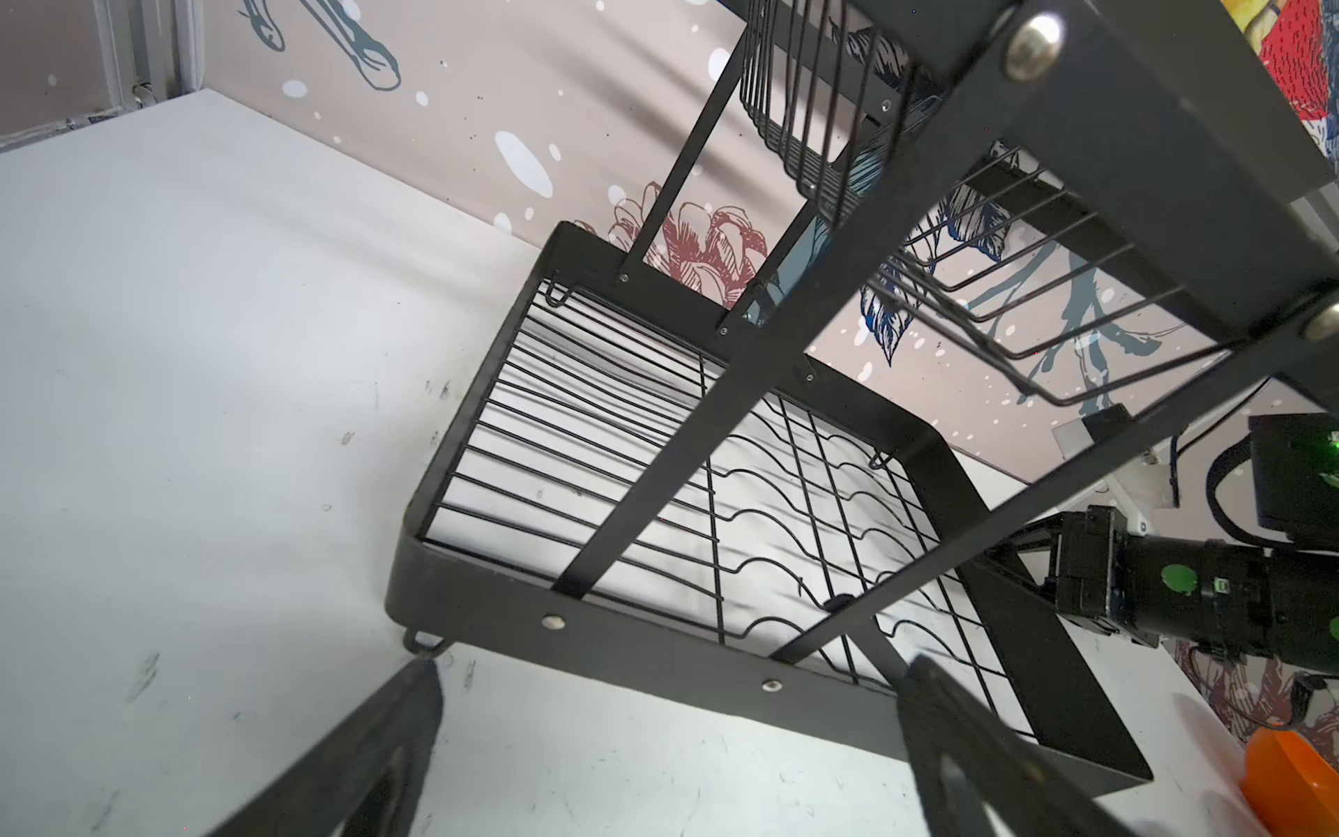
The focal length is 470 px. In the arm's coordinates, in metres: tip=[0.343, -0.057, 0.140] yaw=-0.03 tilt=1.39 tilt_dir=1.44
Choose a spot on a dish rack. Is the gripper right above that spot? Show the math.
Dish rack: at (583, 565)
Going straight down, the gripper lands: below the picture
Error right in the picture ≈ 0.000 m
Error up in the picture ≈ 0.063 m
Picture right, in the arm's axes = (cos(yaw), sin(yaw)) = (cos(-0.03), sin(-0.03)) = (1.000, -0.030)
Picture up, in the arm's axes = (-sin(yaw), cos(yaw)) = (0.030, 1.000)
Move = error right × picture right + error up × picture up = 0.000 × (1.000, -0.030) + 0.063 × (0.030, 1.000) = (0.002, 0.063) m
New position = tip + move = (0.343, -0.057) + (0.002, 0.063) = (0.345, 0.006) m
Length of the move = √(0.002² + 0.063²) = 0.063 m
Lined up (within 0.02 m)? 0.063 ≥ 0.02, so no
